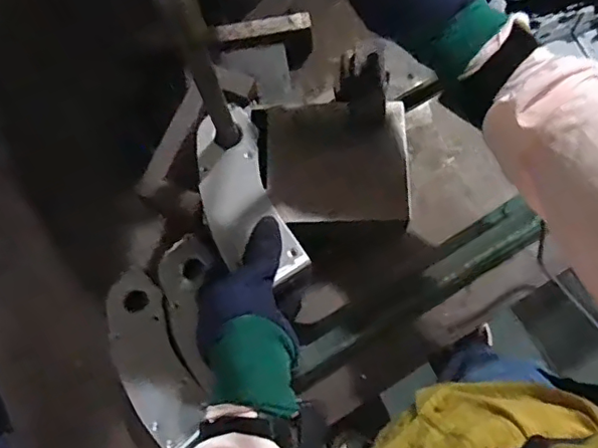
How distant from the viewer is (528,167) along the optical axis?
368 millimetres

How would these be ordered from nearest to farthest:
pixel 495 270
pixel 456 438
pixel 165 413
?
pixel 456 438
pixel 165 413
pixel 495 270

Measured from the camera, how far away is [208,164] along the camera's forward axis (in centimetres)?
51.8

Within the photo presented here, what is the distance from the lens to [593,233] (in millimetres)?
342

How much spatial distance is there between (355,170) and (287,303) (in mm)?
143

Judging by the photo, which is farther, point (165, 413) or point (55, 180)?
point (55, 180)

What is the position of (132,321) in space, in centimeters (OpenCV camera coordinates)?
(-16.6, 9.8, 57.8)

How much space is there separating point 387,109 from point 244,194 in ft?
0.500

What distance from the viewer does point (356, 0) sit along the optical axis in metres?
0.380

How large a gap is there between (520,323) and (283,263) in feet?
3.304

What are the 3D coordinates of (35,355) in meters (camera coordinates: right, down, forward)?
(-0.280, 0.140, 0.624)

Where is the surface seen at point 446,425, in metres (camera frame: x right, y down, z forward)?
(0.104, 0.142, 0.398)

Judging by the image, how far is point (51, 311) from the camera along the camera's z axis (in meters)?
0.640

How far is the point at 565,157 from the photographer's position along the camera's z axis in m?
0.339

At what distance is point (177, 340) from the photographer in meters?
0.570

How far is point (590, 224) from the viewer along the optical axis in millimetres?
341

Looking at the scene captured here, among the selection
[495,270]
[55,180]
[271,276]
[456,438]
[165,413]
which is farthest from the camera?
[55,180]

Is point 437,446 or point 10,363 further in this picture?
point 10,363

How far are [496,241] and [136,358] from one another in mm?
384

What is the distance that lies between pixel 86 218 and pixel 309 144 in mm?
310

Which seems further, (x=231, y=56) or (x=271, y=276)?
(x=231, y=56)

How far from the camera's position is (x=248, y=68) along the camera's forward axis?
23.49 inches

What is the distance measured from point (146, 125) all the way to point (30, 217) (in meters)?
0.165
